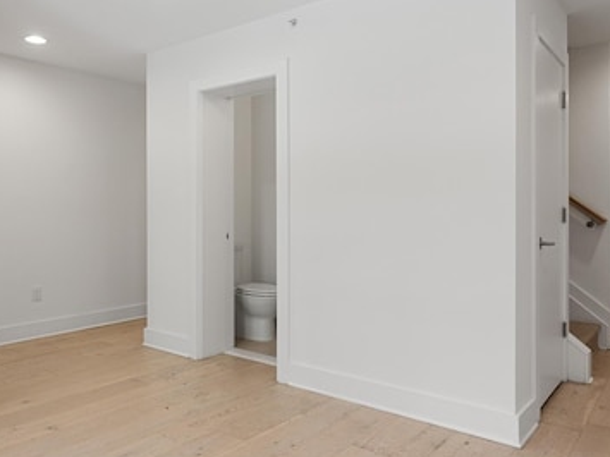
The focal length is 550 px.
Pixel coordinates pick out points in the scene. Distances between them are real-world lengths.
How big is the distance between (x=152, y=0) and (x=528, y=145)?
7.36 ft

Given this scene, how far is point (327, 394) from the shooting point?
325 centimetres

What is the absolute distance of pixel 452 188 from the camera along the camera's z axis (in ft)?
9.28

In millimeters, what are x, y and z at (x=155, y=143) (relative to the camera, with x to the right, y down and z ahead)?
(-1189, -675, 4169)

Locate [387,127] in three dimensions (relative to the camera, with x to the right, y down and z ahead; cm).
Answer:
(43, -55, 301)

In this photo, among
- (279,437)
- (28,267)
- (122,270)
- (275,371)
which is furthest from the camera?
(122,270)

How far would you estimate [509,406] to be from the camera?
2.71 m

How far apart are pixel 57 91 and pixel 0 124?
617 millimetres

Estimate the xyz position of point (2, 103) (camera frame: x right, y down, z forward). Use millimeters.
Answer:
(-2488, -1024, 4165)

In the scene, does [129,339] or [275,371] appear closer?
[275,371]

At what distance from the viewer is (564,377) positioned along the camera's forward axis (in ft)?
12.1

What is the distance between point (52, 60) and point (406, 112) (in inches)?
124

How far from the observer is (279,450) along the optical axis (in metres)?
2.51

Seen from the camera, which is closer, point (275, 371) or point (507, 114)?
point (507, 114)

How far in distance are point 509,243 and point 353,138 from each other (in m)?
0.99

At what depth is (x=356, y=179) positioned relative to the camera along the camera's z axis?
3.12 meters

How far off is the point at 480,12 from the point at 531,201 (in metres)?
0.97

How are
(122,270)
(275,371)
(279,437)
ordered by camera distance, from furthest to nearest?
(122,270) > (275,371) > (279,437)

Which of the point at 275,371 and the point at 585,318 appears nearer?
the point at 275,371

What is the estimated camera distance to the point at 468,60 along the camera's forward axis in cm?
275

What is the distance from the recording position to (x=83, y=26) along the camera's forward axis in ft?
11.5

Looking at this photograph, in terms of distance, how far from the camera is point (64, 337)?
4468 millimetres

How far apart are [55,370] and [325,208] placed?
212 centimetres
